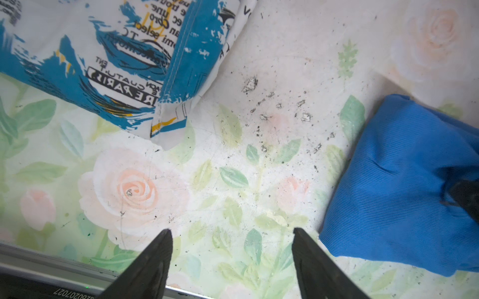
**Question:** If the printed garment @ (103, 51) were pushed sideways toward the image's middle, would it go left or right? Return JSON.
**Answer:** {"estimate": "right"}

**Question:** Suppose the lens faces south horizontally: is the printed garment @ (103, 51) more to the west or east of the image centre? Return JSON.
**Answer:** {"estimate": "east"}

